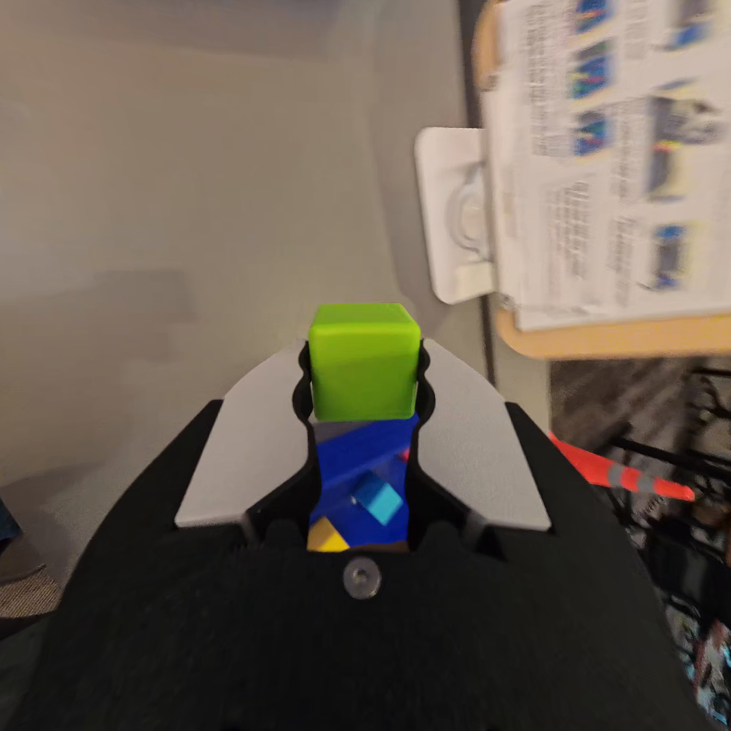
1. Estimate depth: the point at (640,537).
301.6 cm
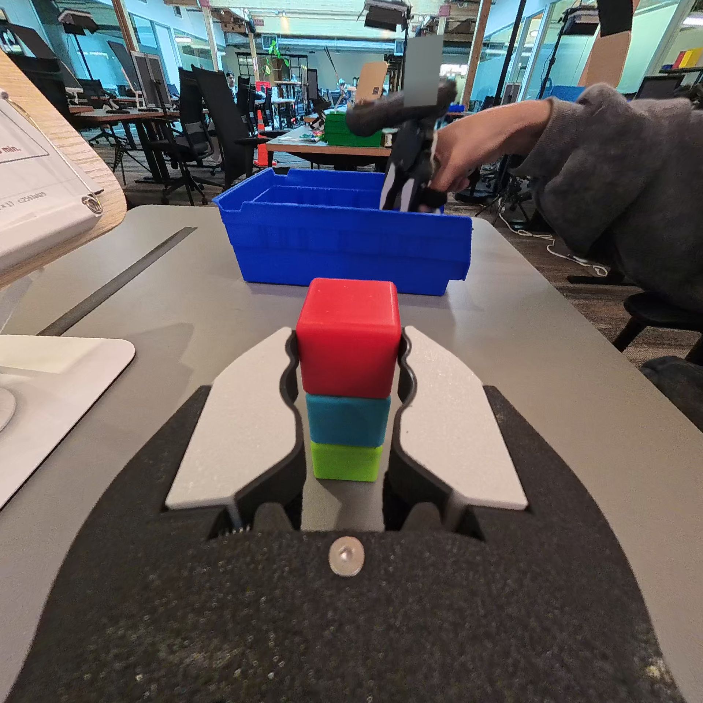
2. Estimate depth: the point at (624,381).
27.3 cm
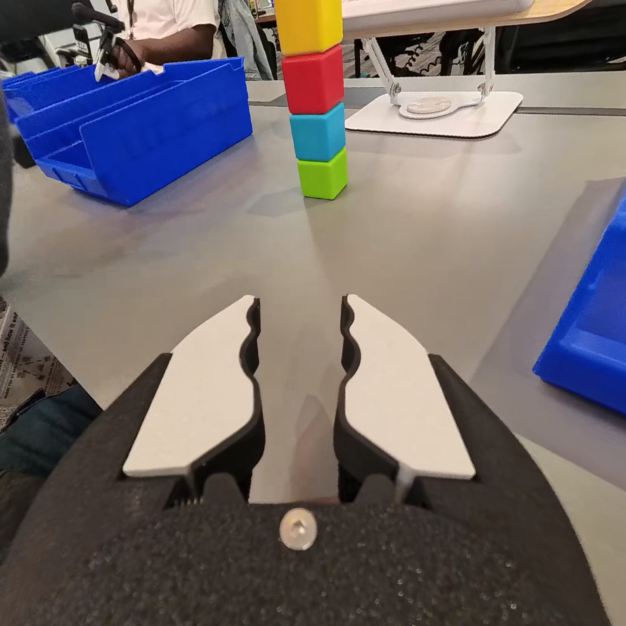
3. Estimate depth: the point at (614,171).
30.4 cm
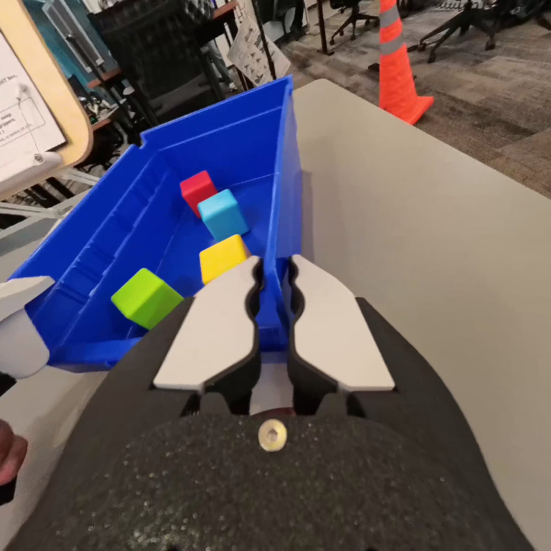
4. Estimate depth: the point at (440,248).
18.5 cm
